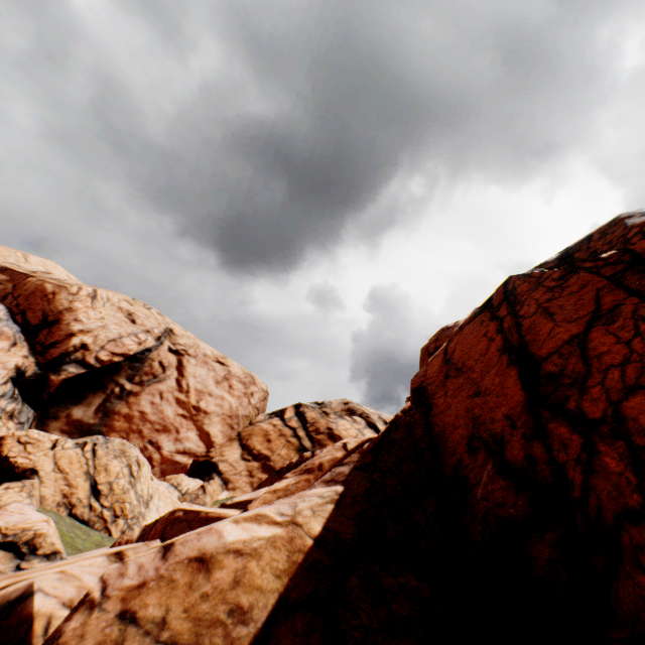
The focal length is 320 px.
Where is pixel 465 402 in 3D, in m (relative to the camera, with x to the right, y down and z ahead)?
(4.90, 2.75, 11.08)

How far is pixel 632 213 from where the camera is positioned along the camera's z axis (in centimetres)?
1119

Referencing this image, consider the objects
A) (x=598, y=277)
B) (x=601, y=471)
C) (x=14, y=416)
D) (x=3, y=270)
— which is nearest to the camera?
(x=601, y=471)

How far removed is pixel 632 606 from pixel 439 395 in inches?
285

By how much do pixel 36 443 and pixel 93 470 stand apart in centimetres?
355

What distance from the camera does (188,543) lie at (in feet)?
22.5

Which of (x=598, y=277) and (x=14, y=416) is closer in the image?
(x=598, y=277)

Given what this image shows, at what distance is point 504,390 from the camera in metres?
9.74

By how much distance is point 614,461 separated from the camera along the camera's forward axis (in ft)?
20.5

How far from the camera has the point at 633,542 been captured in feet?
17.7

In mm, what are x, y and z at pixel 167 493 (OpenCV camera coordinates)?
(-11153, 12315, 23250)

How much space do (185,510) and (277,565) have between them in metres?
8.59

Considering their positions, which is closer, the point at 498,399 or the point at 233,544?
the point at 233,544

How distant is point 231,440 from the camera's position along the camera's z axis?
3491 cm

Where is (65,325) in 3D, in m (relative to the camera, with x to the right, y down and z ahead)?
(-22.38, 0.22, 28.03)

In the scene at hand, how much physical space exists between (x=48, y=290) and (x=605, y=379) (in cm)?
3728

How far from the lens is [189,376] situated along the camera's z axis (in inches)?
1411

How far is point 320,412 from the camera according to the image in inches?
1537

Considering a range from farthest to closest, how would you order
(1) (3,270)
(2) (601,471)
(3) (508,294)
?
(1) (3,270)
(3) (508,294)
(2) (601,471)

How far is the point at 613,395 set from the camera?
6871mm

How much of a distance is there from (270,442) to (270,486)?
20083 mm

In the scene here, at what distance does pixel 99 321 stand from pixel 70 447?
14.7m

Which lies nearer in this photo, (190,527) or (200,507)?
(190,527)
